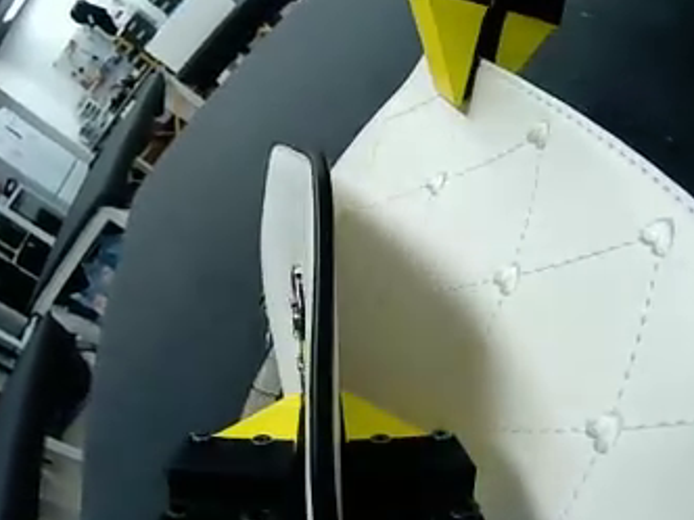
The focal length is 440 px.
Between the surface at 381,435 and the surface at 24,493, the one lying at greater depth is the surface at 24,493.
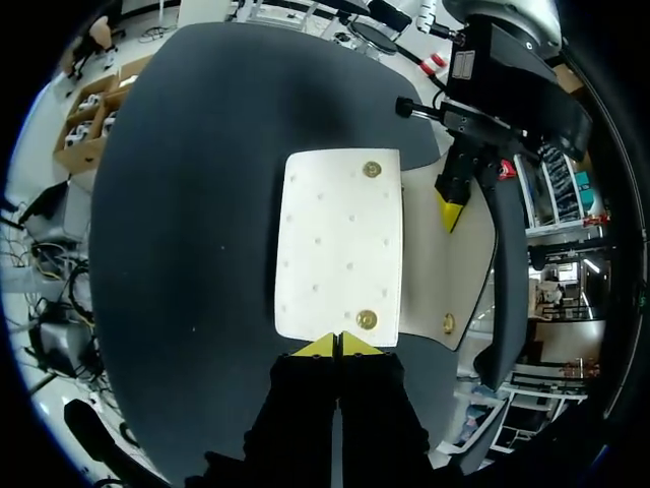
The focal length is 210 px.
Between the bag at 340,245 and the surface at 439,114, the one lying at greater depth is the bag at 340,245.
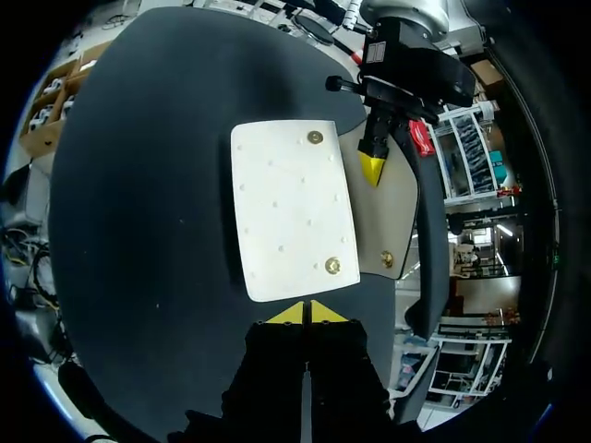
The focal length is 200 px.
Between the surface at 169,135 and the surface at 372,336, the one lying at greater depth is the surface at 372,336.
